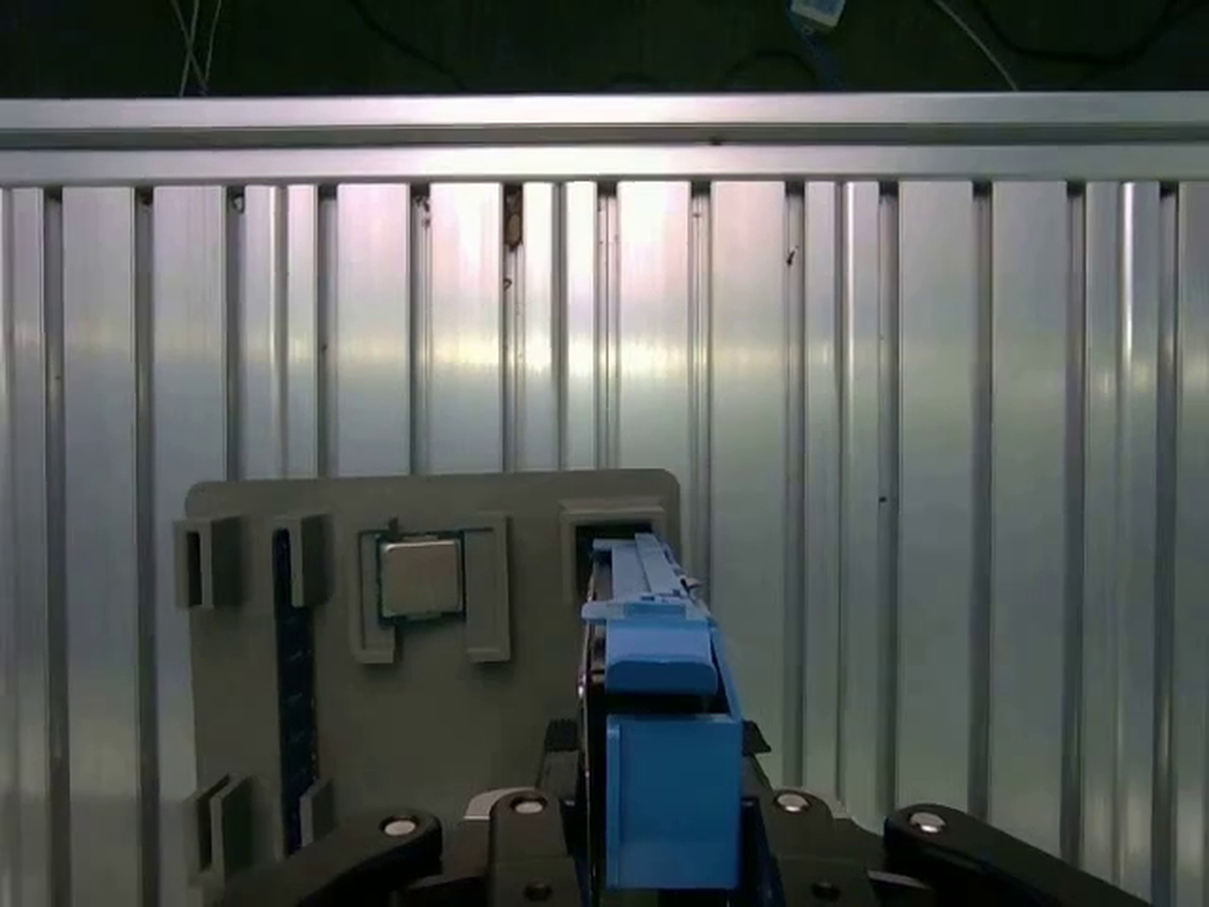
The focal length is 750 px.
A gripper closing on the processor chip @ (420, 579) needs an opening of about 33 millimetres.
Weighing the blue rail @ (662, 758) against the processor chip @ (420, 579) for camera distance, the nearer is the blue rail.
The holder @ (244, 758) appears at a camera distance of 314 millimetres.
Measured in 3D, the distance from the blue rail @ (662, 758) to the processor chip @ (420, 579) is 205 millimetres.
